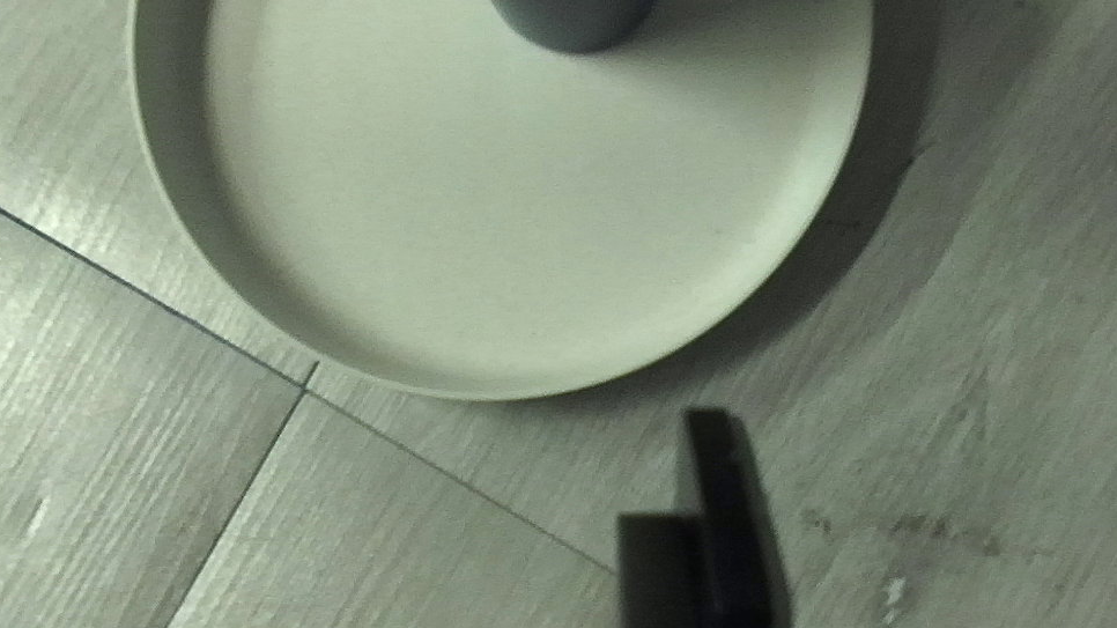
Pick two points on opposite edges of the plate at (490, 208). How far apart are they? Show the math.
Physical size ≈ 24.2 cm
Opposite edges: (140, 116), (857, 116)
Size in the image = 857 - 140 = 717 px
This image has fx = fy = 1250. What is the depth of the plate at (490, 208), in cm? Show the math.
Distance from the camera = focal length * physical size / size in the image = 1250 * 24.2 / 717 = 42.2 cm
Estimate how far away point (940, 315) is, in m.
0.421
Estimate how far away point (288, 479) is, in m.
0.438
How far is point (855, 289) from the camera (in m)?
0.424
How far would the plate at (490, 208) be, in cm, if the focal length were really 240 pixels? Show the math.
Distance from the camera = focal length * physical size / size in the image = 240 * 24.2 / 717 = 8.1 cm
